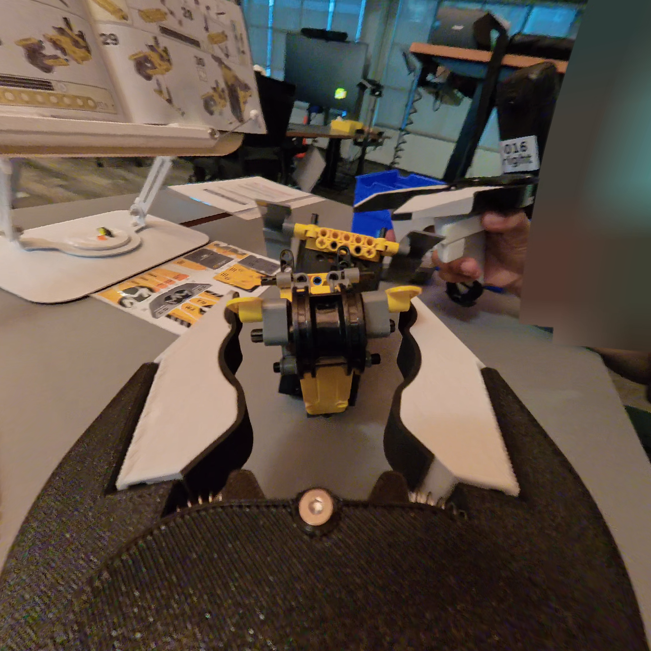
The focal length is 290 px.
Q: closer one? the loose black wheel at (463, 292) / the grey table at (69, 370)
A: The grey table.
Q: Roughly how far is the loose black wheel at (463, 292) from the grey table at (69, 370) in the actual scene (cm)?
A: Around 37.8 cm.
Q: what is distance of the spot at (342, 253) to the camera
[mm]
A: Around 193 mm.
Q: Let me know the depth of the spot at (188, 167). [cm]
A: Around 352.1 cm.
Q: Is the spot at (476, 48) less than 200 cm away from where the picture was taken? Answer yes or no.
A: Yes.
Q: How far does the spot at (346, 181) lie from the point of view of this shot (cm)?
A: Around 442.1 cm.
